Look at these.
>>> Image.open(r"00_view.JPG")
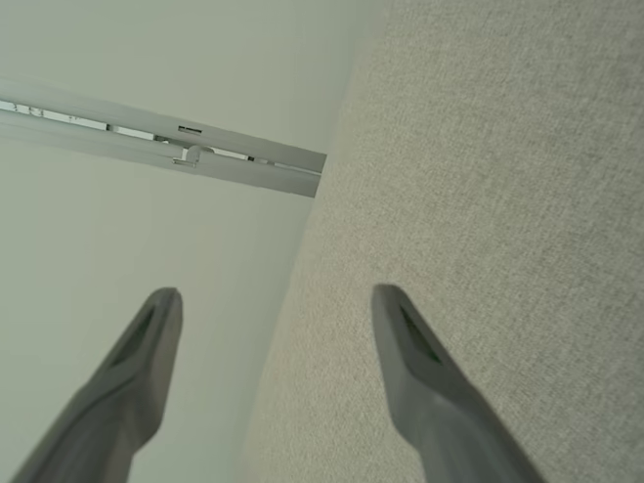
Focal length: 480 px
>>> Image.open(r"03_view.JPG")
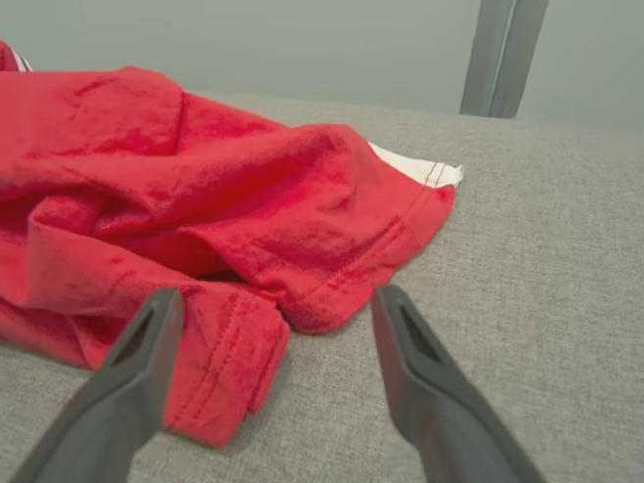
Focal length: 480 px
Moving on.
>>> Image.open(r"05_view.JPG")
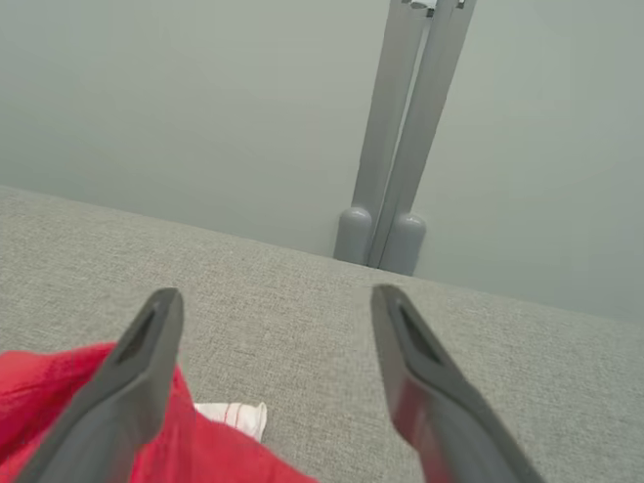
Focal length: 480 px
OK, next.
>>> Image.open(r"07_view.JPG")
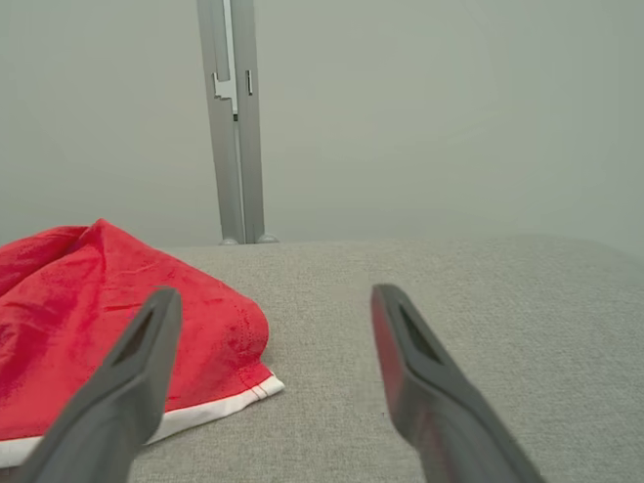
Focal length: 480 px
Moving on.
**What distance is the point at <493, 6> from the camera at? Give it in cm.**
Approx. 71.0 cm.

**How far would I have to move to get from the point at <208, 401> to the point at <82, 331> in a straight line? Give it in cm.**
Approx. 8.3 cm.

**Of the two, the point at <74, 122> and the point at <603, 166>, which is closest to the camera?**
The point at <74, 122>.

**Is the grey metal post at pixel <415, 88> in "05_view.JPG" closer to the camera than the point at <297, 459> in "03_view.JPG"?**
No.

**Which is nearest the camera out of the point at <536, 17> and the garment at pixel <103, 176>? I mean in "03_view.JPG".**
The garment at pixel <103, 176>.

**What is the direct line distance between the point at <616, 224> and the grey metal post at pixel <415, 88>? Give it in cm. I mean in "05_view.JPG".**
Approx. 26.9 cm.

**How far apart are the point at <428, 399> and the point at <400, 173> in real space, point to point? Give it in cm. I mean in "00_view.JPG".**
Approx. 22.6 cm.

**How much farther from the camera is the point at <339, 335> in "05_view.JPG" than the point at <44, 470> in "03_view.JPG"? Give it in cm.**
20.4 cm.

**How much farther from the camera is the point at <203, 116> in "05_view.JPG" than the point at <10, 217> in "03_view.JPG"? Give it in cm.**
38.9 cm.

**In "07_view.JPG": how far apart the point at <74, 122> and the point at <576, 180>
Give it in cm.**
Approx. 79.5 cm.

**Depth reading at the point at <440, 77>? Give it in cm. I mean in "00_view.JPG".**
Approx. 27.9 cm.

